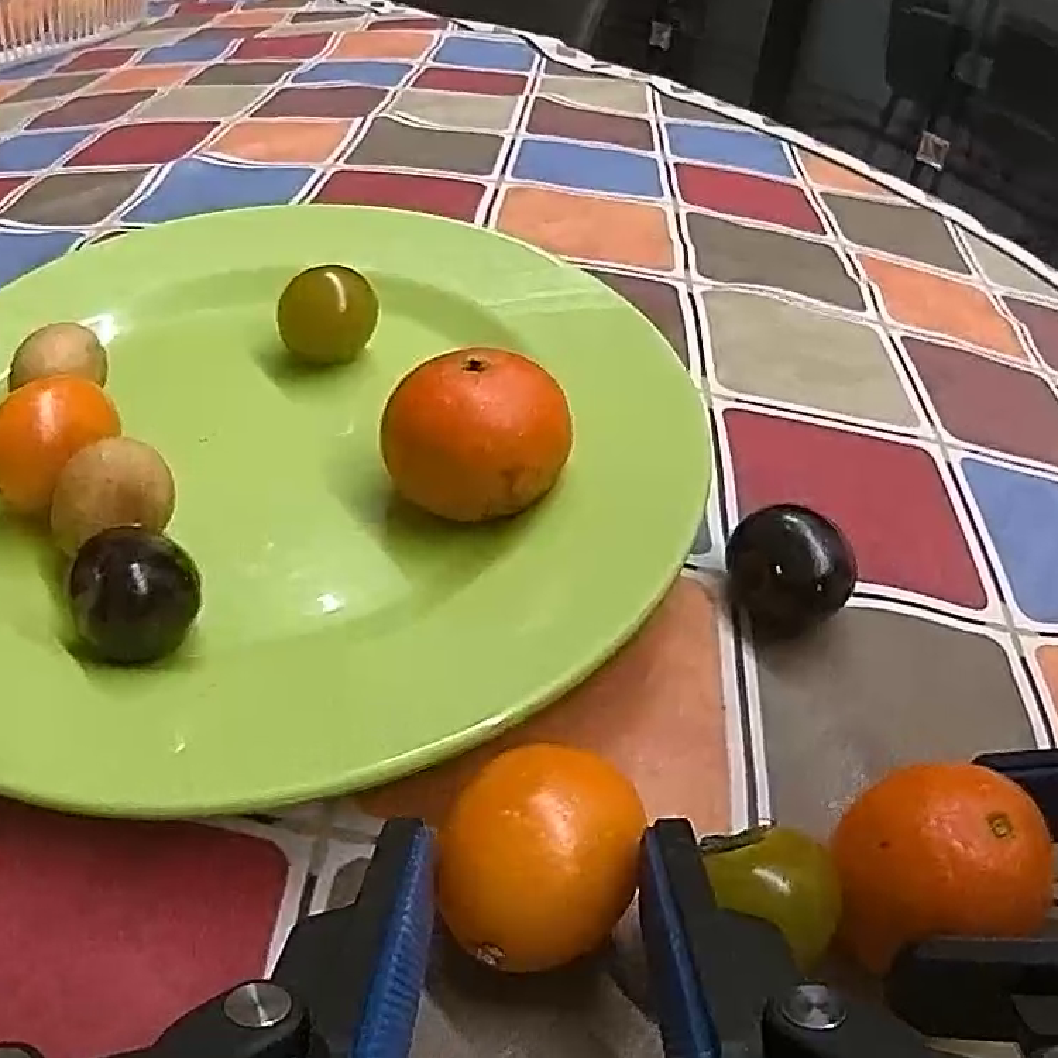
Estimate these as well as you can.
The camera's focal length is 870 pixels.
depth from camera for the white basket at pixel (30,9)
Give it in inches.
19.6 inches
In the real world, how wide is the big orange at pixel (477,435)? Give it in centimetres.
4.1 centimetres
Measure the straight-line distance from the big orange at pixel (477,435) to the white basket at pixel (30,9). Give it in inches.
28.2 inches
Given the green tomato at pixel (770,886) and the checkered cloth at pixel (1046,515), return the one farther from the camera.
The checkered cloth
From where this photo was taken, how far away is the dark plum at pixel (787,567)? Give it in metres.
0.175 metres
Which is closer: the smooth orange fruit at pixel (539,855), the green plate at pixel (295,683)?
The smooth orange fruit
